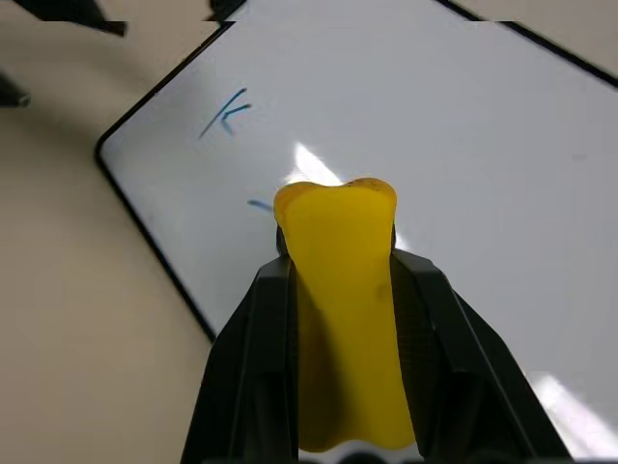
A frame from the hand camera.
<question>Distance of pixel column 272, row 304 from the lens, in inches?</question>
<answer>3in.</answer>
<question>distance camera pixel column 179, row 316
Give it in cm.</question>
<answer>19cm.</answer>
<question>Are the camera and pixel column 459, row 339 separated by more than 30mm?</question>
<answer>Yep.</answer>
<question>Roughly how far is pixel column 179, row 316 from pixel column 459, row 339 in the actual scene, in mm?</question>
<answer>160mm.</answer>
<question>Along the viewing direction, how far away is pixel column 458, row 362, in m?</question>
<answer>0.06m.</answer>
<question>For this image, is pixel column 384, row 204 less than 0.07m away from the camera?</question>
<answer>Nope.</answer>
